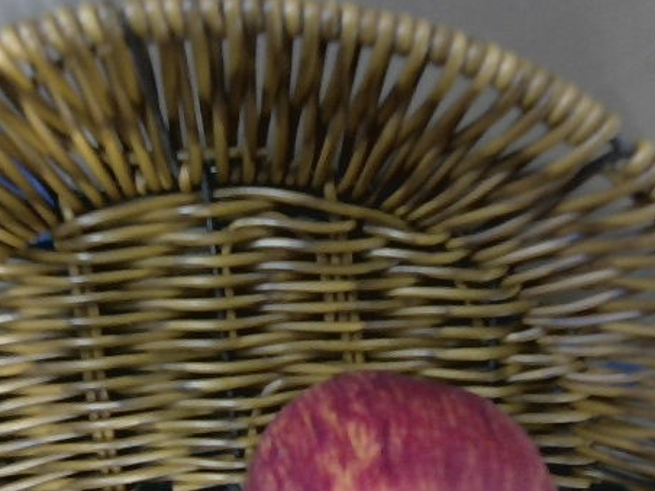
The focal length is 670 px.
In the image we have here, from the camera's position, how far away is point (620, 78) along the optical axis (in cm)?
16.1

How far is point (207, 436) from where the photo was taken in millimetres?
163

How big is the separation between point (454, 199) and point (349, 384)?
0.184 feet

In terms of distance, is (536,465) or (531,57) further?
(531,57)

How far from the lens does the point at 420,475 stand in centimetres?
10.1

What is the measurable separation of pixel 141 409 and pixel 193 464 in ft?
0.063

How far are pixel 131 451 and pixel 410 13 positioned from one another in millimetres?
123

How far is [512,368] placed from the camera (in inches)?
6.56

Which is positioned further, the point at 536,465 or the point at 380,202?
the point at 380,202

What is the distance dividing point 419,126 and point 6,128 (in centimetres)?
8.2

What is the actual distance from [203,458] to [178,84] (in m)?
0.089

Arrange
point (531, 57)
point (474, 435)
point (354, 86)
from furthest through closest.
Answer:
1. point (531, 57)
2. point (354, 86)
3. point (474, 435)

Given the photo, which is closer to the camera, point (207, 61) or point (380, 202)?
point (207, 61)

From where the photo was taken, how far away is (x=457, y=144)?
0.467 ft

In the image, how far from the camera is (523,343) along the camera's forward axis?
0.166m

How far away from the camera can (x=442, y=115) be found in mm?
138

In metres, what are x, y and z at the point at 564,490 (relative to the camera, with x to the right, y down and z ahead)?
(0.063, 0.065, 0.177)

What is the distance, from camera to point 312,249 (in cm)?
15.3

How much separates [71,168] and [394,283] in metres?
0.076

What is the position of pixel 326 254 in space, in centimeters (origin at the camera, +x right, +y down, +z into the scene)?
(0.0, 0.2, 15.5)

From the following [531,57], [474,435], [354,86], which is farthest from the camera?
[531,57]

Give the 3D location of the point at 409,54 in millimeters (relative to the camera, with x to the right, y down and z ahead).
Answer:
(15, -35, 125)

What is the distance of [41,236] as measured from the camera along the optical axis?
152mm
